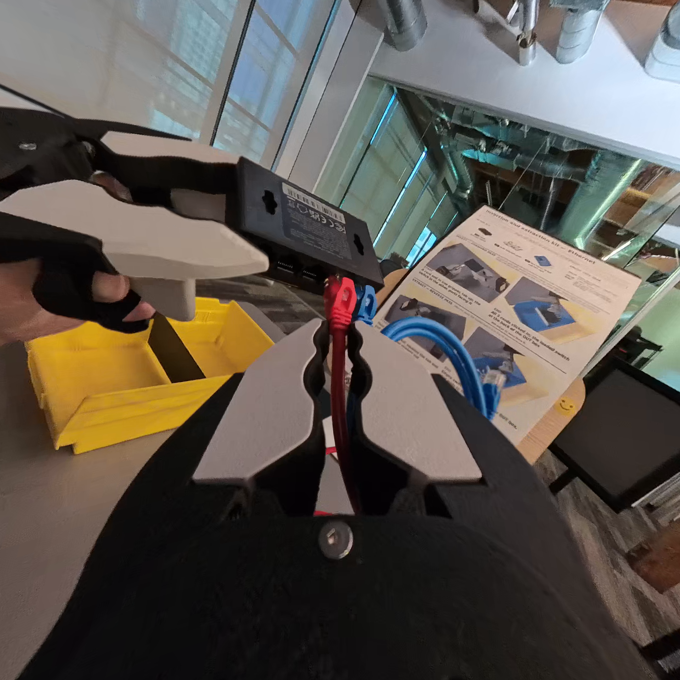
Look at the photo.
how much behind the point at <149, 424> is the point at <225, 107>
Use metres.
Roughly 2.18 metres.

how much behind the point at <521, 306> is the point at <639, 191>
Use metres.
Roughly 2.63 metres.

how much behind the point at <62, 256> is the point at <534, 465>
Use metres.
Roughly 2.76 metres.

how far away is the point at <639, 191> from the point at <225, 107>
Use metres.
My estimate is 4.30 metres.

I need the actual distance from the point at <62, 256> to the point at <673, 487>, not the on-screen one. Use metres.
Around 5.20 metres, point to point.

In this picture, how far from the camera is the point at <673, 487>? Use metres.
The camera is 3.19 metres from the point at <673, 487>.

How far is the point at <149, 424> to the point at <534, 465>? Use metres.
Around 3.52 metres.

